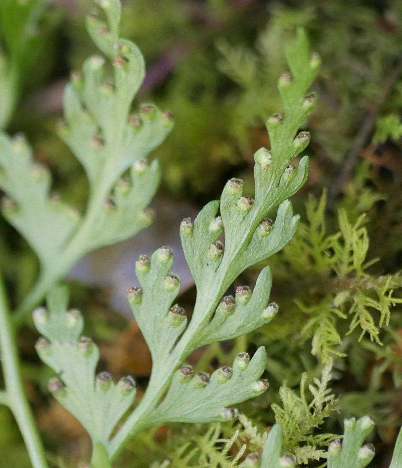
- I want to know how far the spot at pixel 137,175 is from the camera. Tell me briefly.
- Its depth is about 7.0 cm.
- I want to know how far the divided leaf segment @ 204,253 is from the camera. Tell me briefly.
- Its depth is about 6.2 cm.
- I want to know how far the spot at pixel 287,221 is from the camera. Tell me briefly.
- Its depth is about 6.0 cm.
- I want to know how far the spot at pixel 153,393 is from the camera. Tell me briefly.
- Its depth is about 6.3 cm.
